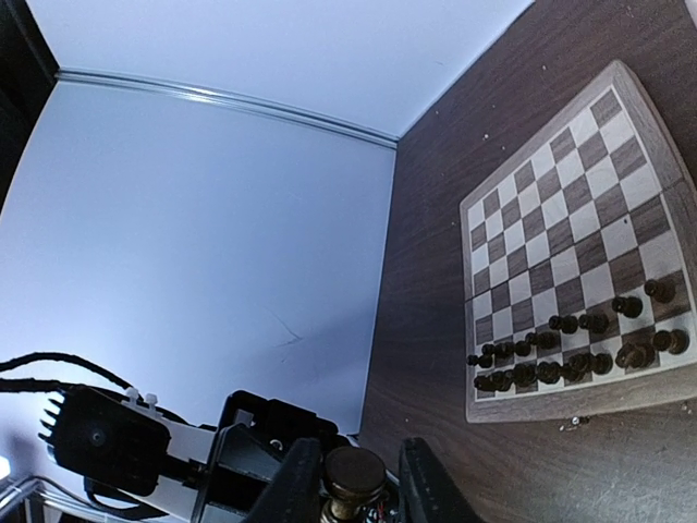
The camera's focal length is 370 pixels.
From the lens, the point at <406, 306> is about 64.9 cm away.
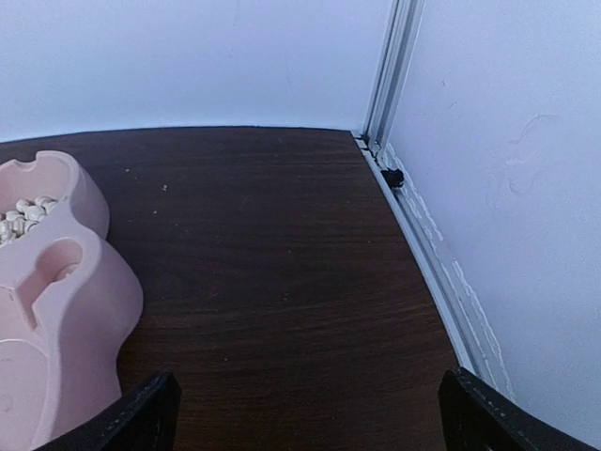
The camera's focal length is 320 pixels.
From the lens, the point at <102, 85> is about 34.5 cm away.
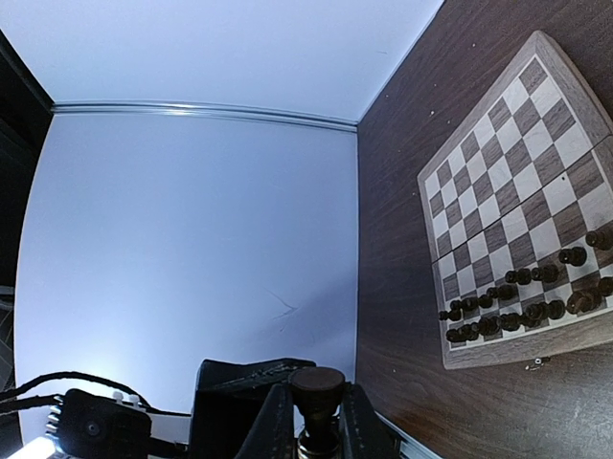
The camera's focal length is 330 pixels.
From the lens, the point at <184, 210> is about 77.9 cm away.
